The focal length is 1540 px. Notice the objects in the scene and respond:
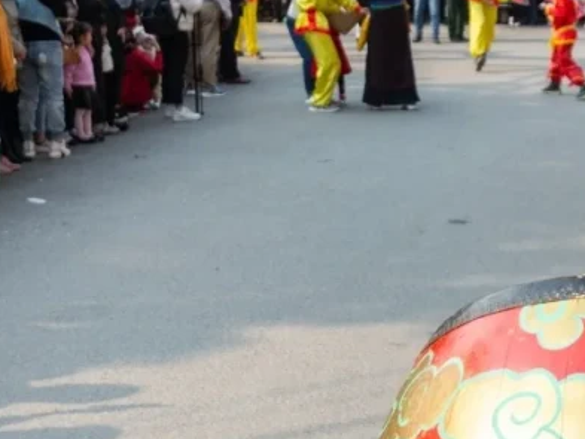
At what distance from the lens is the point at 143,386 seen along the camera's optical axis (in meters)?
6.45

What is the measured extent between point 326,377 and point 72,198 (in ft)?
15.0

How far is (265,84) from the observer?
17412 millimetres

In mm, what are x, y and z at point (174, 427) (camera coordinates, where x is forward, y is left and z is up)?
(5927, 443, -791)

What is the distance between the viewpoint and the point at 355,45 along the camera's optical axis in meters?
22.3

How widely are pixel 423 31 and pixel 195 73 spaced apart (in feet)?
31.7

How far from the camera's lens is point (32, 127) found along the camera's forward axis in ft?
39.9

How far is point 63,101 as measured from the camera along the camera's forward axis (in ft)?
40.7

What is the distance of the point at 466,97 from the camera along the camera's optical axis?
15914mm

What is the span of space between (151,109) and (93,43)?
2284mm

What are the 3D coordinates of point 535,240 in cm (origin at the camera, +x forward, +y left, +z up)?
(896, -142, -12)

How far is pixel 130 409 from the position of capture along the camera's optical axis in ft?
20.2

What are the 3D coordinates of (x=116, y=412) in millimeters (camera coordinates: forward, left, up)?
(6140, 682, -758)

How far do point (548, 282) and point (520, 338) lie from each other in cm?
14

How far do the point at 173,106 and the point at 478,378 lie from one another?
12423 millimetres

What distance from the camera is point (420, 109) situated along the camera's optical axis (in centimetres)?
1503

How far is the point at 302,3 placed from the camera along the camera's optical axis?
14.8 metres
